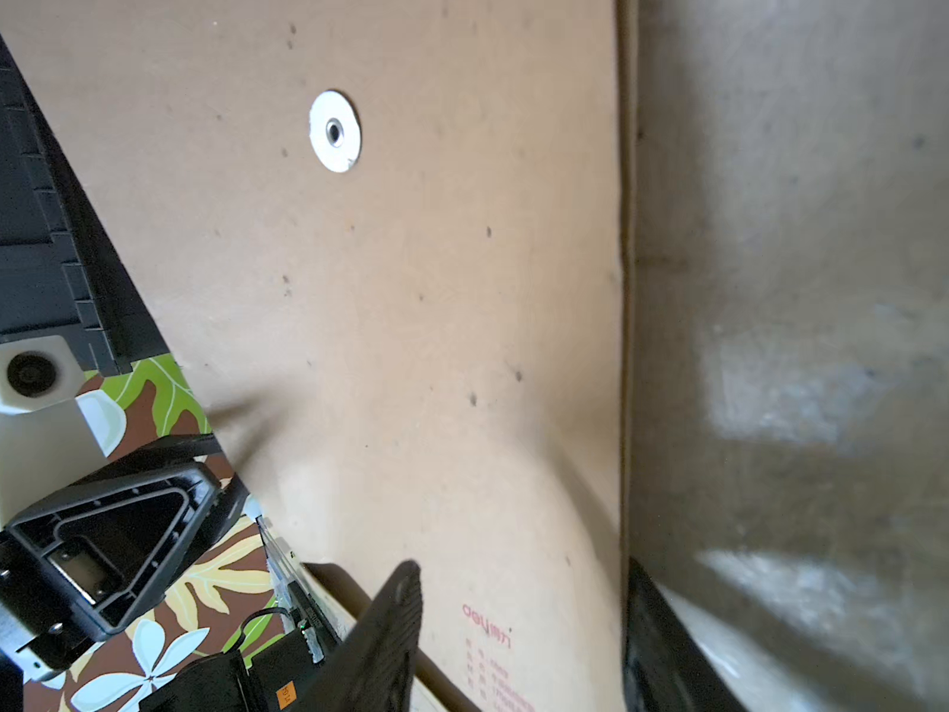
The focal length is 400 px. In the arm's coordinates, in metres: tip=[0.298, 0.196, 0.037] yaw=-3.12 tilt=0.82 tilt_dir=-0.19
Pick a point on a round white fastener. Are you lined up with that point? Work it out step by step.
Round white fastener: pixel (335, 132)
Spot straight below the gripper: (565, 542)
Error right in the image ≈ -0.087 m
Error up in the image ≈ 0.101 m
Image right, in the arm's axes = (cos(yaw), sin(yaw)) = (cos(-3.12), sin(-3.12)) = (-1.000, -0.022)
Image up, in the arm's axes = (-sin(yaw), cos(yaw)) = (0.022, -1.000)
Move = error right × image right + error up × image up = -0.087 × (-1.000, -0.022) + 0.101 × (0.022, -1.000) = (0.089, -0.099) m
Target = tip + move = (0.298, 0.196) + (0.089, -0.099) = (0.387, 0.097) m
Distance to move = √(0.089² + (-0.099)²) = 0.133 m
Lined up (within 0.02 m)? 0.133 ≥ 0.02, so no
